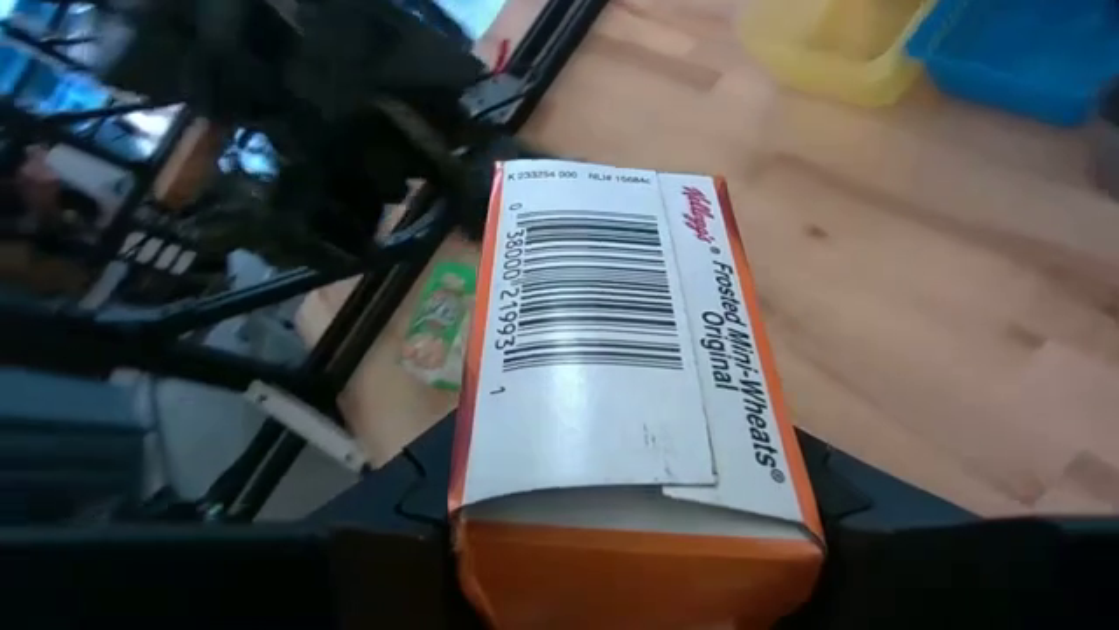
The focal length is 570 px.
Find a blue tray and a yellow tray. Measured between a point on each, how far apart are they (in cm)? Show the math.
Blue tray: at (1020, 55), depth ≈ 38.1 cm
Yellow tray: at (833, 60), depth ≈ 39.0 cm
Offset in the image plane ≈ 12.2 cm
Depth offset = 39.0 − 38.1 = 0.9 cm
Straight-line distance = √(offset in the image plane² + depth offset²) = √(12.2² + 0.9²) = 12.2 cm
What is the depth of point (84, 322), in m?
0.484
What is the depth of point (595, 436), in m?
0.068
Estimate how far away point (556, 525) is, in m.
0.062
